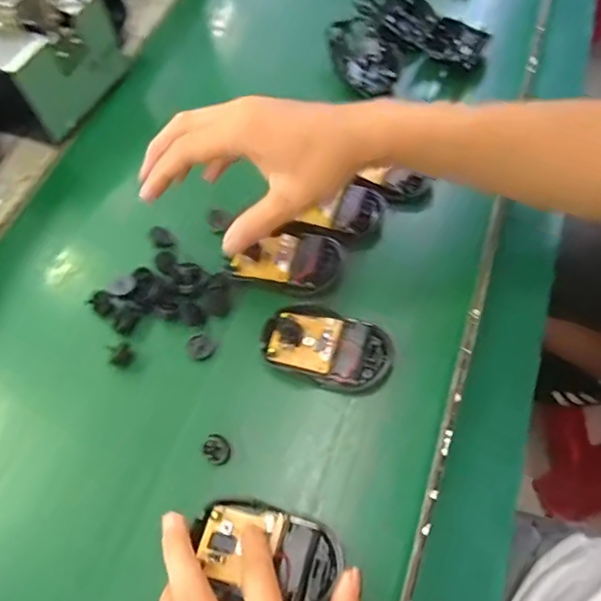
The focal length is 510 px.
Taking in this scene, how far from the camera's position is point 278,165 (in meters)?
0.33

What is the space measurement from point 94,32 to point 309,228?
27.8 centimetres

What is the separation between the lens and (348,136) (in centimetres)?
33.4

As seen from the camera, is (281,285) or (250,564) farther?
(281,285)

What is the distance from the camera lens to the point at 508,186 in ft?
1.17

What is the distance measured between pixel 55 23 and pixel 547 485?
42.39 inches

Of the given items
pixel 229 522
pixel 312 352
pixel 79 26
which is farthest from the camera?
pixel 79 26

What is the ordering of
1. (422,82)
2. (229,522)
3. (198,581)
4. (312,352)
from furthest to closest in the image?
(422,82) → (312,352) → (229,522) → (198,581)

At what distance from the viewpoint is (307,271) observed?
404 mm

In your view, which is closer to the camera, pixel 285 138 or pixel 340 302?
pixel 285 138

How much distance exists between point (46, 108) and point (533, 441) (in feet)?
3.14

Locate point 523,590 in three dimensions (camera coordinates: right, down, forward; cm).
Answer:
(19.8, 25.7, 42.1)

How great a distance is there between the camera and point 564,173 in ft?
1.10

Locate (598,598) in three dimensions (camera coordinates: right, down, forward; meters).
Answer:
(0.220, 0.219, 0.346)

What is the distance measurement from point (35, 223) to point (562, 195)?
1.598ft

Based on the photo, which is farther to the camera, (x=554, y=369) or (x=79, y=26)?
(x=554, y=369)

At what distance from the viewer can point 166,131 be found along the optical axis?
0.36 meters

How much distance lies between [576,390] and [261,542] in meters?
0.79

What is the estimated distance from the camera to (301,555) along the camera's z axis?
0.995ft

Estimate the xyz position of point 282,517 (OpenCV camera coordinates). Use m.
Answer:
(-0.011, 0.139, 0.315)

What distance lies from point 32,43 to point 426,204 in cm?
35.9

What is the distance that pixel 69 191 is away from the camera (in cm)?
55.6

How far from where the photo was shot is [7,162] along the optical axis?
50.7 cm
